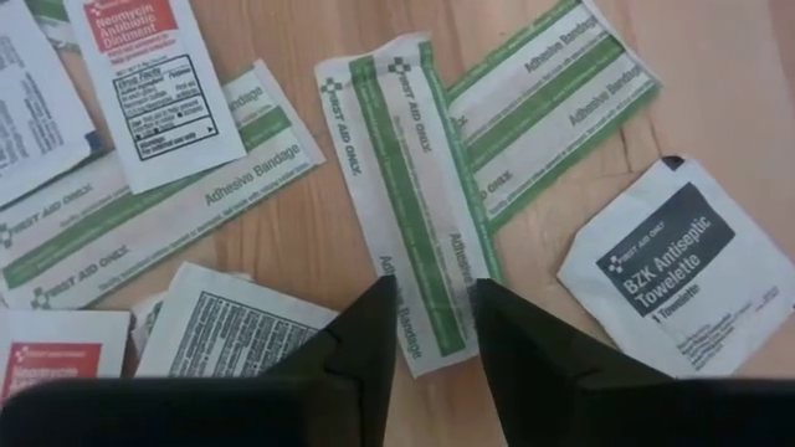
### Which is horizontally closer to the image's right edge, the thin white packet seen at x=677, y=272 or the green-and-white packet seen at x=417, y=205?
the thin white packet

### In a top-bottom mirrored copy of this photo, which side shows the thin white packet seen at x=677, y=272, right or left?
right

